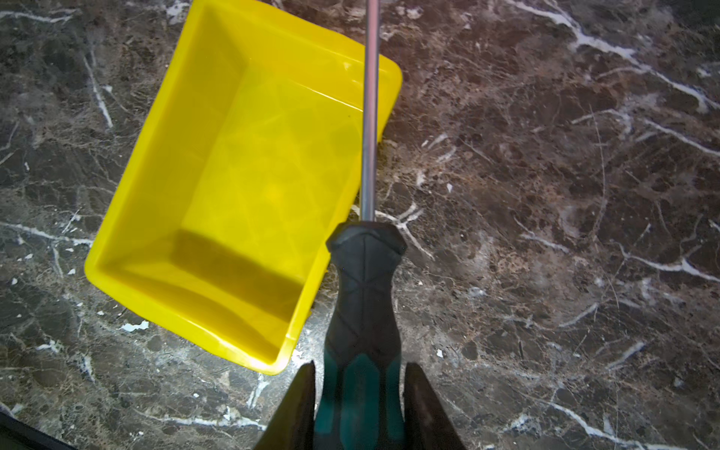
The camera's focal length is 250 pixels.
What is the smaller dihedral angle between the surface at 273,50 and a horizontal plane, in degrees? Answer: approximately 90°
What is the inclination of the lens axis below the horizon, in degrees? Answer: approximately 86°
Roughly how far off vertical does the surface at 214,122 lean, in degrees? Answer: approximately 0°
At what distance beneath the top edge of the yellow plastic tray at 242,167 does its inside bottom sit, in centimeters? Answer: approximately 7 cm
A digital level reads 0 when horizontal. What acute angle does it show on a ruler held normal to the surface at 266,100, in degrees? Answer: approximately 89°
